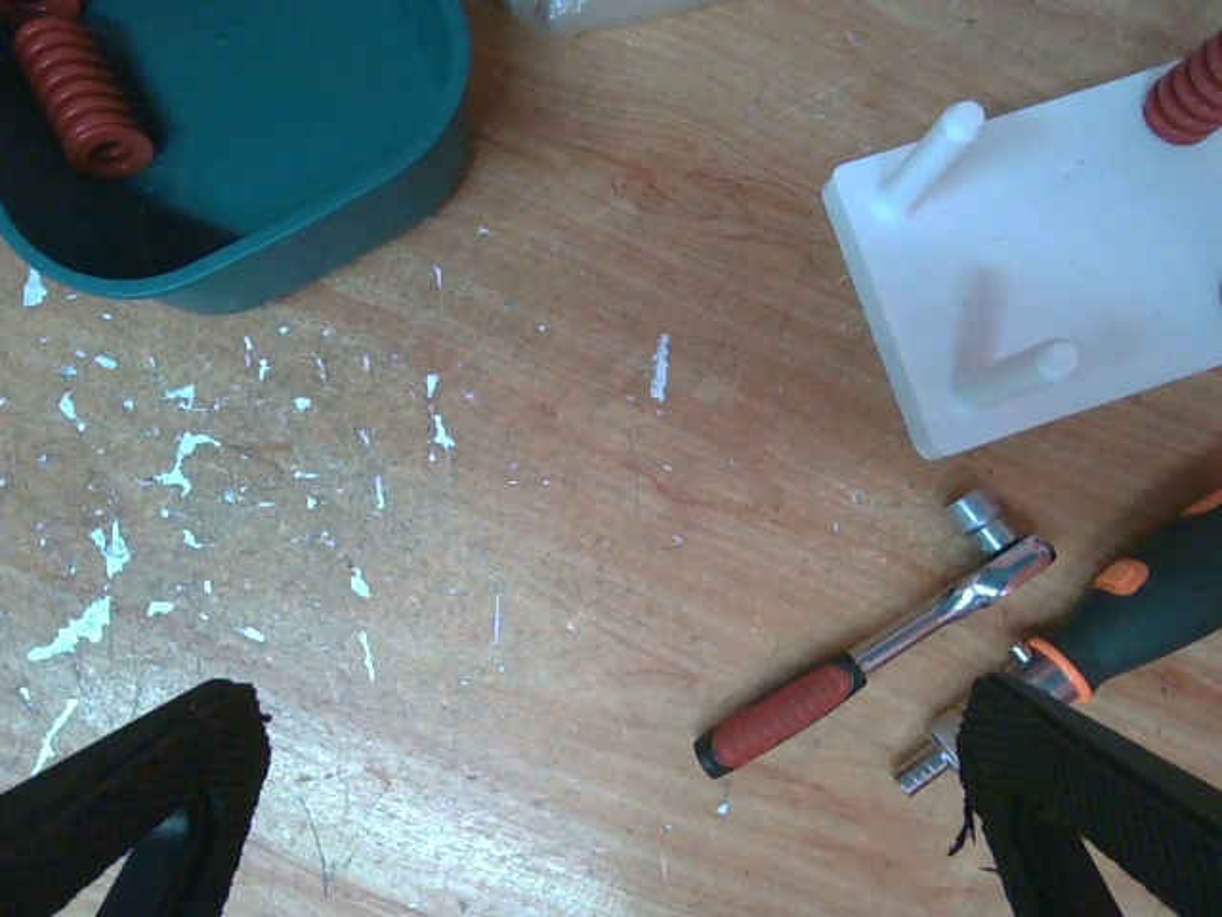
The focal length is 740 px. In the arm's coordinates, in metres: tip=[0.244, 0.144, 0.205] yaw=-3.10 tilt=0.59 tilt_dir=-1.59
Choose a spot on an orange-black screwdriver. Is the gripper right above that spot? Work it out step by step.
Orange-black screwdriver: at (1156, 602)
Where the gripper would land: (600, 600)
Error right in the picture ≈ 0.195 m
Error up in the picture ≈ 0.001 m
Picture right, in the arm's axes = (cos(yaw), sin(yaw)) = (cos(-3.10), sin(-3.10)) = (-0.999, -0.042)
Picture up, in the arm's axes = (-sin(yaw), cos(yaw)) = (0.042, -0.999)
Move = error right × picture right + error up × picture up = 0.195 × (-0.999, -0.042) + 0.001 × (0.042, -0.999) = (-0.195, -0.009) m
New position = tip + move = (0.244, 0.144) + (-0.195, -0.009) = (0.049, 0.135) m
Length of the move = √((-0.195)² + (-0.009)²) = 0.195 m
Lined up (within 0.02 m)? 0.195 ≥ 0.02, so no
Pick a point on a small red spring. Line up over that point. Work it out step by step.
Small red spring: at (69, 75)
Where the gripper would land: (600, 600)
Error right in the picture ≈ -0.196 m
Error up in the picture ≈ 0.194 m
Picture right, in the arm's axes = (cos(yaw), sin(yaw)) = (cos(-3.10), sin(-3.10)) = (-0.999, -0.042)
Picture up, in the arm's axes = (-sin(yaw), cos(yaw)) = (0.042, -0.999)
Move = error right × picture right + error up × picture up = -0.196 × (-0.999, -0.042) + 0.194 × (0.042, -0.999) = (0.204, -0.186) m
New position = tip + move = (0.244, 0.144) + (0.204, -0.186) = (0.448, -0.042) m
Length of the move = √(0.204² + (-0.186)²) = 0.276 m
Lined up to begin with (within 0.02 m)? 0.276 ≥ 0.02, so no
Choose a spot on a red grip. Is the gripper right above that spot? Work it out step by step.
Red grip: at (766, 725)
Where the gripper would land: (600, 600)
Error right in the picture ≈ 0.059 m
Error up in the picture ≈ -0.043 m
Picture right, in the arm's axes = (cos(yaw), sin(yaw)) = (cos(-3.10), sin(-3.10)) = (-0.999, -0.042)
Picture up, in the arm's axes = (-sin(yaw), cos(yaw)) = (0.042, -0.999)
Move = error right × picture right + error up × picture up = 0.059 × (-0.999, -0.042) + (-0.043) × (0.042, -0.999) = (-0.061, 0.040) m
New position = tip + move = (0.244, 0.144) + (-0.061, 0.040) = (0.183, 0.184) m
Length of the move = √((-0.061)² + 0.040²) = 0.073 m
Lined up (within 0.02 m)? 0.073 ≥ 0.02, so no
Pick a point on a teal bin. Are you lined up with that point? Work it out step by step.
Teal bin: at (302, 119)
Where the gripper would land: (600, 600)
Error right in the picture ≈ -0.120 m
Error up in the picture ≈ 0.193 m
Picture right, in the arm's axes = (cos(yaw), sin(yaw)) = (cos(-3.10), sin(-3.10)) = (-0.999, -0.042)
Picture up, in the arm's axes = (-sin(yaw), cos(yaw)) = (0.042, -0.999)
Move = error right × picture right + error up × picture up = -0.120 × (-0.999, -0.042) + 0.193 × (0.042, -0.999) = (0.128, -0.188) m
New position = tip + move = (0.244, 0.144) + (0.128, -0.188) = (0.372, -0.044) m
Length of the move = √(0.128² + (-0.188)²) = 0.227 m
Lined up (within 0.02 m)? 0.227 ≥ 0.02, so no
